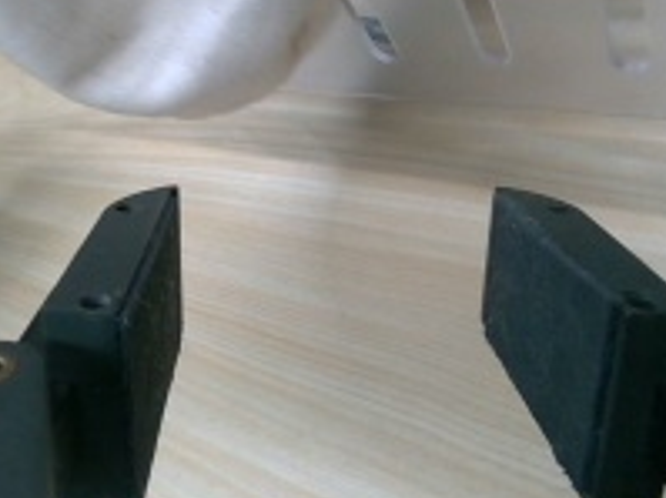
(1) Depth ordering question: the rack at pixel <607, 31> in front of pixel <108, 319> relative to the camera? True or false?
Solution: false
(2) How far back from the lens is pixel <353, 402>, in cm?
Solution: 23
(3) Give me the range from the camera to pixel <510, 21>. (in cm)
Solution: 20
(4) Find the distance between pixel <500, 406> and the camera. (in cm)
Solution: 21
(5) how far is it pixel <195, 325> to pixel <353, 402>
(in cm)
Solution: 8
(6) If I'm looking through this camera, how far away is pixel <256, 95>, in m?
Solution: 0.14
